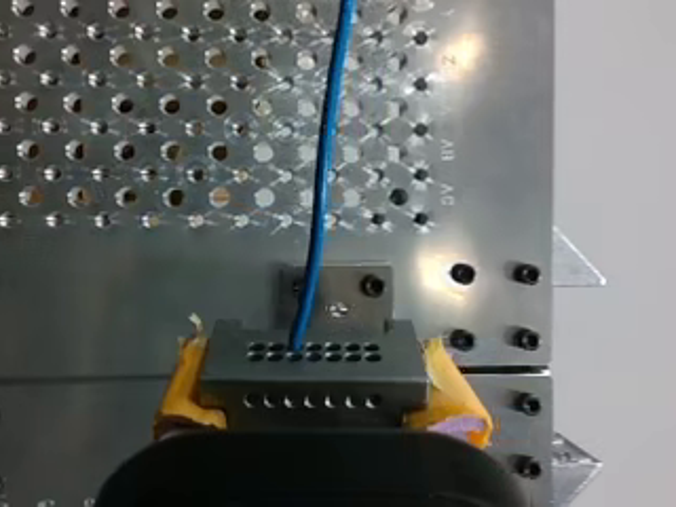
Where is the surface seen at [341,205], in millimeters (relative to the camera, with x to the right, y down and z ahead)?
(1, -21, 286)

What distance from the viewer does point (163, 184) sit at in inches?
10.84

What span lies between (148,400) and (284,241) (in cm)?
9.2

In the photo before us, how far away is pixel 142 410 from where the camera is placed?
0.276 m

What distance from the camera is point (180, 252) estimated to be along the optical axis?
27.7cm

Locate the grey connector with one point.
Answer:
[313,366]

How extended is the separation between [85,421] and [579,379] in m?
0.243

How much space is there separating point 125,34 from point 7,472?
19.7 cm

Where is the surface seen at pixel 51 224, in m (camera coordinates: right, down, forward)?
(-0.123, -0.012, 0.270)

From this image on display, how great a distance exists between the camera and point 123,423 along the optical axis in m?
0.276

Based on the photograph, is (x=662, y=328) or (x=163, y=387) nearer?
(x=163, y=387)

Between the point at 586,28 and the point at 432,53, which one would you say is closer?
the point at 432,53

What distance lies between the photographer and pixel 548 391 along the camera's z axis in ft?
0.978

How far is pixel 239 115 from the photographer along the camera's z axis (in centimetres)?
27.9

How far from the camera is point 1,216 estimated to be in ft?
0.876

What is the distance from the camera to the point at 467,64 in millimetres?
291

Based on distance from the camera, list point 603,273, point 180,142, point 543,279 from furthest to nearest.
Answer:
point 603,273 > point 543,279 > point 180,142

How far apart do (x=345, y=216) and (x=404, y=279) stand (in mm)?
40
